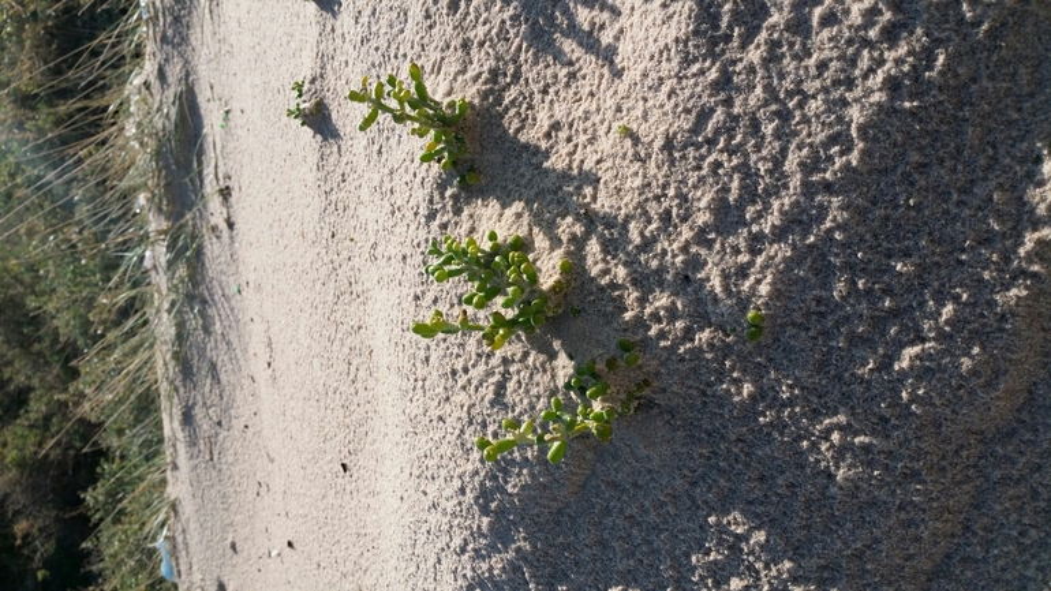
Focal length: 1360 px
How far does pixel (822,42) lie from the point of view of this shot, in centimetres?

100.0 centimetres

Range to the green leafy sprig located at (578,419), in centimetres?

114.5 centimetres

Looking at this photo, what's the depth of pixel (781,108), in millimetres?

1025 millimetres

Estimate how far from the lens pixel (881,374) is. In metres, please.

1.012 metres

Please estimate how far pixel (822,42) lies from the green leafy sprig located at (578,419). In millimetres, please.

368 millimetres

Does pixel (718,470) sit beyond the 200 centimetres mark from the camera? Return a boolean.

false

